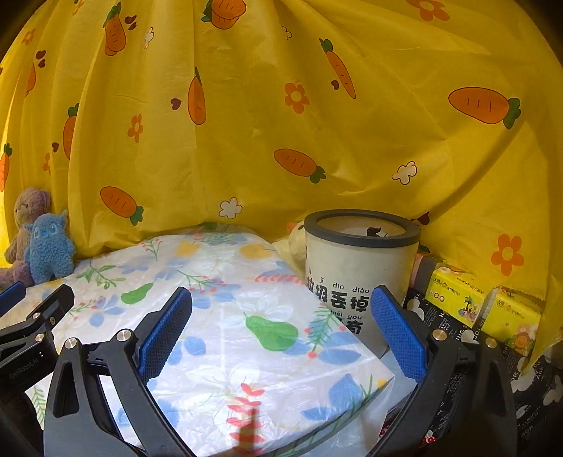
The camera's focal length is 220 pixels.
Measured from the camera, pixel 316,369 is 8.5 in away.
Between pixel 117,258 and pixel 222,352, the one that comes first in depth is pixel 222,352.
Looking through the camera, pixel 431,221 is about 17.4 in away.
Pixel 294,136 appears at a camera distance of 22.7 in.
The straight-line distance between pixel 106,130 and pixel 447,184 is 35.3 in.
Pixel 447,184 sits 14.0 in from the camera.
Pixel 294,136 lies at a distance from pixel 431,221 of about 17.1 in.
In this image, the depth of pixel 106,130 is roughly 17.2 in.
